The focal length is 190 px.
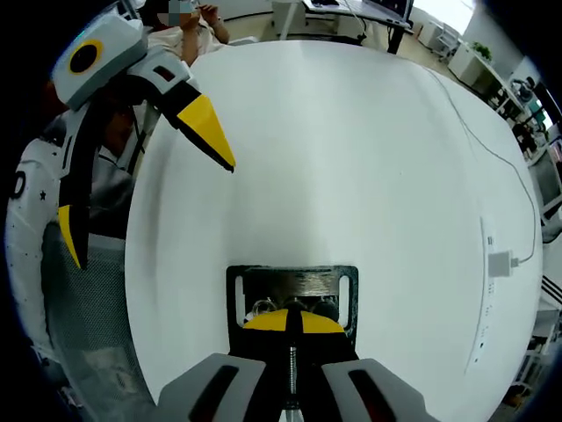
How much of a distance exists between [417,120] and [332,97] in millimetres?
148

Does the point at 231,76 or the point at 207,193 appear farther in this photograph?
the point at 231,76

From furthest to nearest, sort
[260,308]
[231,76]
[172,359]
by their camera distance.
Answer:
1. [231,76]
2. [172,359]
3. [260,308]

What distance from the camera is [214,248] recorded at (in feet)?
0.63

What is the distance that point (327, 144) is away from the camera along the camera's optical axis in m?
0.21

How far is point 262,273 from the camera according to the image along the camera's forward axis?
5.71 inches

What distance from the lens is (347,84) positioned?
9.28 inches

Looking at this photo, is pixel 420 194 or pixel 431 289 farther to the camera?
pixel 420 194

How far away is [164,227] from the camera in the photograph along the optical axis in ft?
0.65

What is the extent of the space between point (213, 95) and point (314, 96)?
0.551 feet

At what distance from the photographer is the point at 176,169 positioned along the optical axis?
21.5 centimetres

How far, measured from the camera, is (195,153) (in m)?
0.22

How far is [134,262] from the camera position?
0.19m

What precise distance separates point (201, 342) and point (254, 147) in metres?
0.24

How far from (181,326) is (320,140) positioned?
28.6 cm

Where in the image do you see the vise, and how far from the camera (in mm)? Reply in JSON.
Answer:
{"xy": [294, 282], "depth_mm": 141}

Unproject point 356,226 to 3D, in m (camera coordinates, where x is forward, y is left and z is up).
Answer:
(0.190, -0.073, -0.004)

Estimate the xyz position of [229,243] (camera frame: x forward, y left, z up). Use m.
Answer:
(0.192, 0.063, -0.022)
